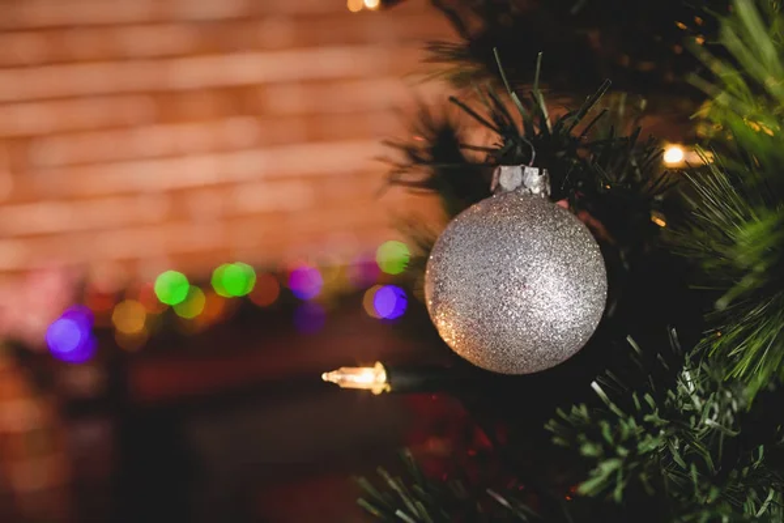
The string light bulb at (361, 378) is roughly 0.7 centimetres across.
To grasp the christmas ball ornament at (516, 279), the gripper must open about 6.2 centimetres.
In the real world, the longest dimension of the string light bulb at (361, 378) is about 2.3 centimetres.
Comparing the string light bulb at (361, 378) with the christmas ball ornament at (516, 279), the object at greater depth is the string light bulb.
